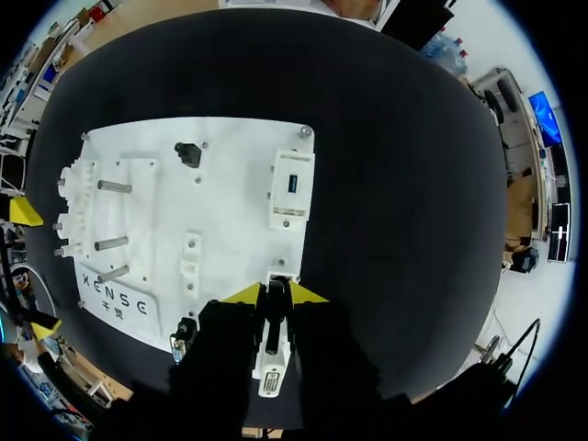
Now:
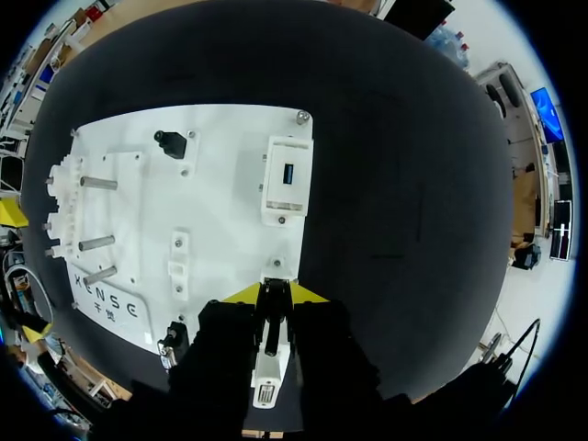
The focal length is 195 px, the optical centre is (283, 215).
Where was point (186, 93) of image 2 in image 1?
[198, 104]
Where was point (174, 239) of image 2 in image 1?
[187, 240]
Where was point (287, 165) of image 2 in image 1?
[291, 176]
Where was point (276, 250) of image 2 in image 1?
[280, 251]
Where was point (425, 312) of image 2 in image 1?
[419, 311]
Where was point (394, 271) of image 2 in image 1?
[388, 272]
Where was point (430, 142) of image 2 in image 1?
[423, 152]
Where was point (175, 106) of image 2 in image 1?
[187, 116]
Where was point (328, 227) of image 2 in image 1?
[327, 231]
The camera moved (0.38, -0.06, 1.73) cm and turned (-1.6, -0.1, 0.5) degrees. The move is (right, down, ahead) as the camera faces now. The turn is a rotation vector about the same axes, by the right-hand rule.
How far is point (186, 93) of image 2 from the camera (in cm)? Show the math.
Match in image 1: (198, 104)
Lens distortion: too large to triangulate
Estimated depth ≈ 13.8 cm
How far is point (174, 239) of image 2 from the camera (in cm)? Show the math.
Match in image 1: (187, 240)
Lens distortion: too large to triangulate
Estimated depth ≈ 13.5 cm
